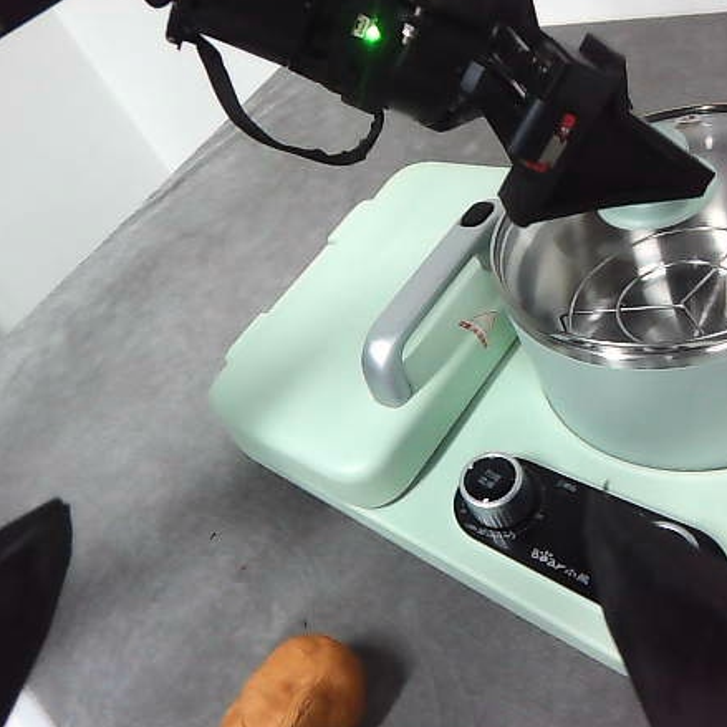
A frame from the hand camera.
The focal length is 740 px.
Operator: The potato relative to the end effector axis, up/down, as seen from the wrist camera? [centimetres]
Robot: 22.6cm down
Operator: do i go right to grab the potato? Yes or no?
Robot: no
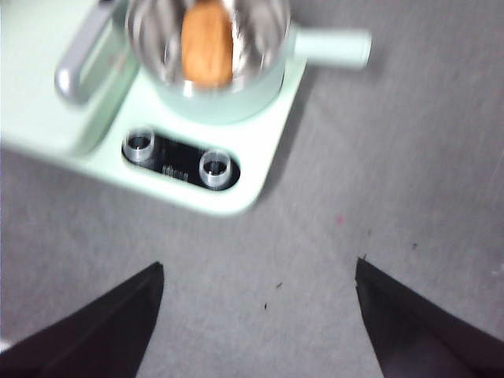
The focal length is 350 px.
Operator: The orange-brown potato relative to the end effector axis, up/down, as seen from the wrist camera? [centimetres]
Robot: 7.7cm up
Operator: do i go right to grab the orange-brown potato? Yes or no?
Robot: no
